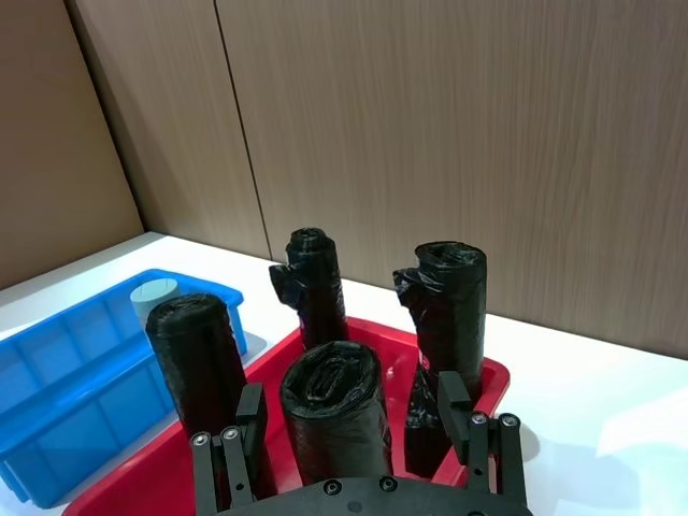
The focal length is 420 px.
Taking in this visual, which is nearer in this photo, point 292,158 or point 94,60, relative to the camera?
point 292,158

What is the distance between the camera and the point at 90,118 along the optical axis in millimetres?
798

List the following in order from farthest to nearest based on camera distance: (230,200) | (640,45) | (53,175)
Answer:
(53,175) > (230,200) > (640,45)

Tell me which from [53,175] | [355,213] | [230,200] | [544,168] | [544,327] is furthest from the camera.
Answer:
[53,175]

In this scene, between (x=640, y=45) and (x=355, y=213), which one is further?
(x=355, y=213)

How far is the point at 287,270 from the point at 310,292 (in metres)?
0.025

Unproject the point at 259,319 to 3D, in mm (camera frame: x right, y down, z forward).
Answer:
(-105, 78, 541)

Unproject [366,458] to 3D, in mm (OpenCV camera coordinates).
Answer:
(10, 83, 174)

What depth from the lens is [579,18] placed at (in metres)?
0.327

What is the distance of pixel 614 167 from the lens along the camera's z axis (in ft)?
1.157

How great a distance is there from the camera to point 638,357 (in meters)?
0.391

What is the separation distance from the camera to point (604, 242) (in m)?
0.381

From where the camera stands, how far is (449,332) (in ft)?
0.848

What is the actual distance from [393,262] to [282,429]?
0.259 m

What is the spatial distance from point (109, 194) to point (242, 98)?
0.430 metres

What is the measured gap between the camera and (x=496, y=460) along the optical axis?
132 millimetres

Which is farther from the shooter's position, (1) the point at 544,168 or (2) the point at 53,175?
(2) the point at 53,175

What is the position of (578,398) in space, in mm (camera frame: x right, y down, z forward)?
(201, 119, 357)

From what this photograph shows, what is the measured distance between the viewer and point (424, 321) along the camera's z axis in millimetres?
265

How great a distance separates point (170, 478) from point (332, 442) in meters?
0.180

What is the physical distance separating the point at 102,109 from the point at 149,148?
0.483 ft

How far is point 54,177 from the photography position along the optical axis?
2.520 feet

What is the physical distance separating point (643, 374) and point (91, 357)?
569 mm
